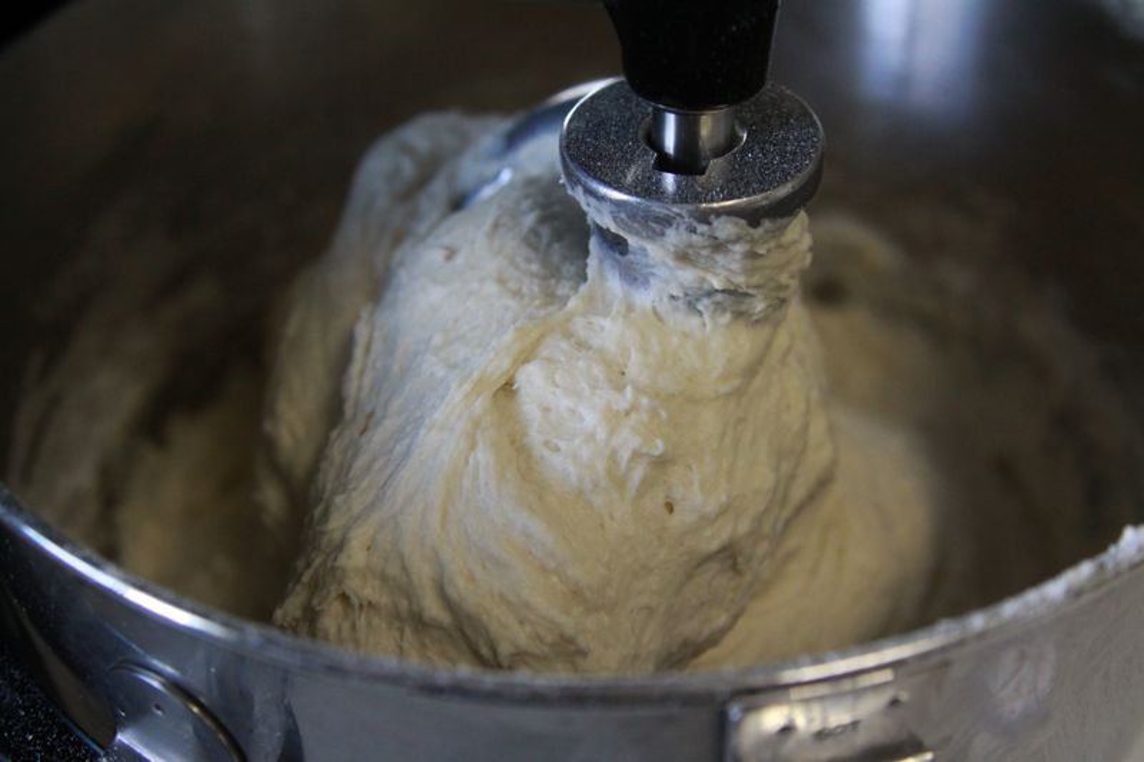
**Please report the distance between the lens and the bread dough @ (574,438). Answer in metres. Return JSON.**
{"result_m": 0.34}

**whats closer to the camera the point at (508,423) or the point at (226,548)
Return JSON.**
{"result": "point at (508,423)"}

**What's the distance to the point at (519,310) from the camera position in metres? Return JSON.**
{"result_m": 0.36}

